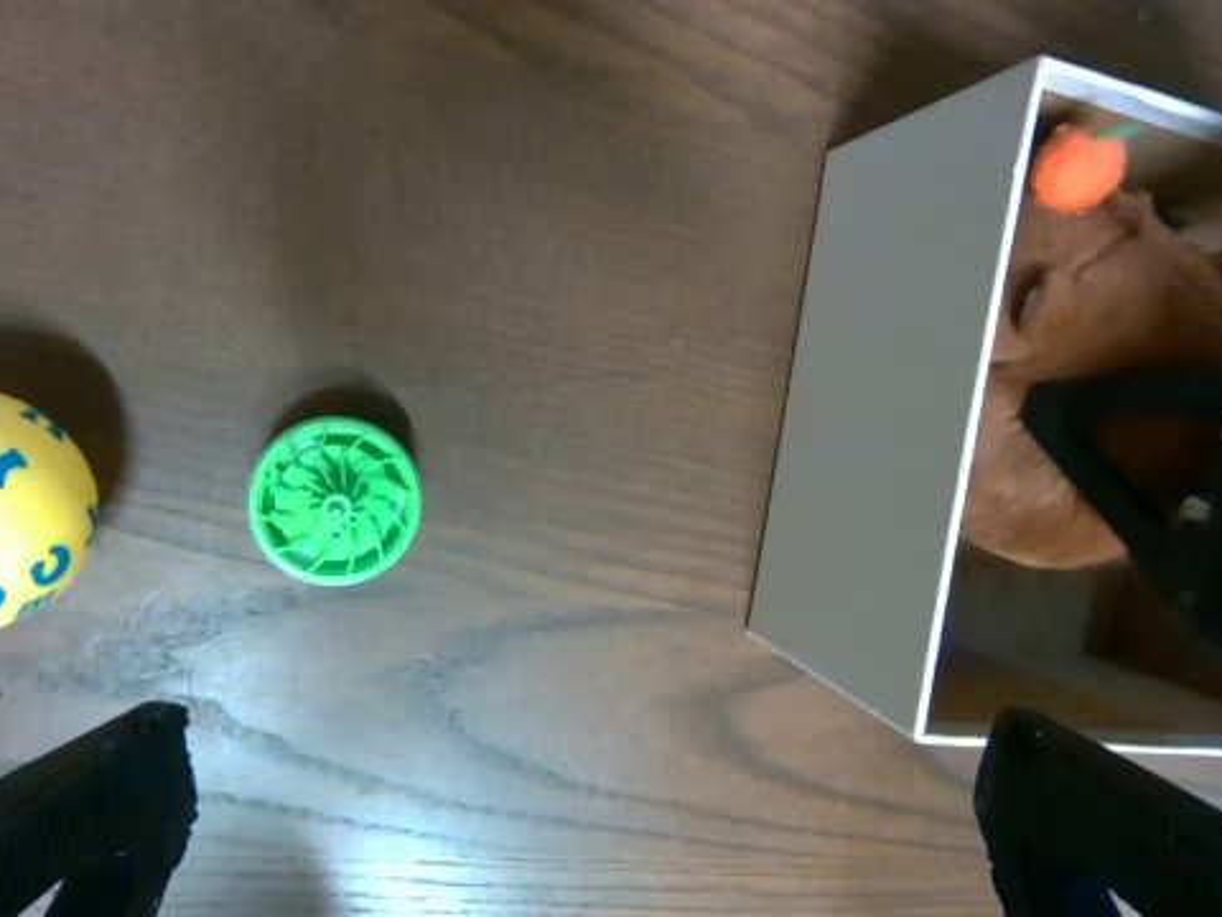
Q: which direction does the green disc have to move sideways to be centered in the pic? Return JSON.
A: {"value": "right"}
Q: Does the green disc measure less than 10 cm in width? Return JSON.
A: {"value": true}
